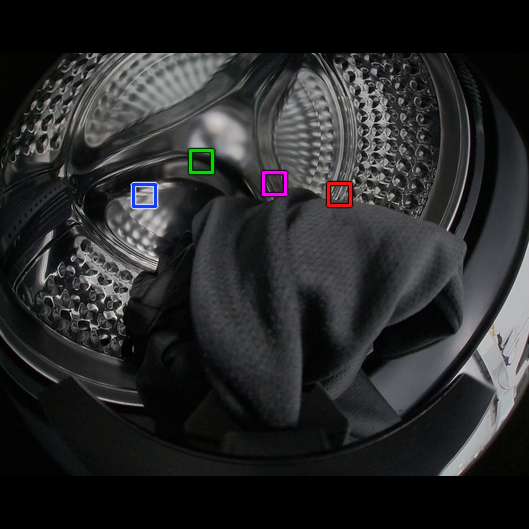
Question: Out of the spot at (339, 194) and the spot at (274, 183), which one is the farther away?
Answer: It would be the spot at (339, 194).

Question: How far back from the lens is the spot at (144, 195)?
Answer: Roughly 15.7 cm from the viewpoint.

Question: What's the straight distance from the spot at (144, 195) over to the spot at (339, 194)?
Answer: 37.3 cm

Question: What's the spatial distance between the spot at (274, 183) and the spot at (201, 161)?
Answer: It's about 11.2 cm.

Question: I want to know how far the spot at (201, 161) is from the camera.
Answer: It's roughly 15.3 cm from the lens.

